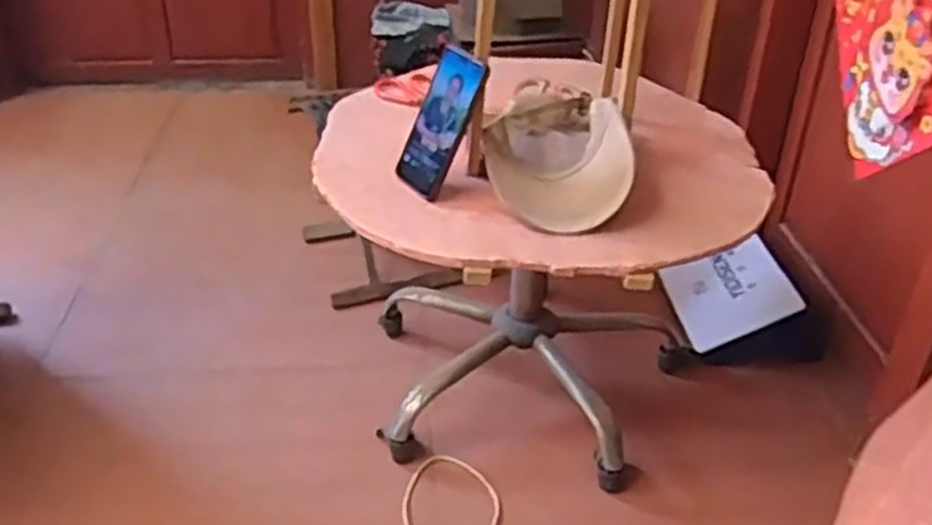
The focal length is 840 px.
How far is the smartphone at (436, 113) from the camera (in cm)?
93.7
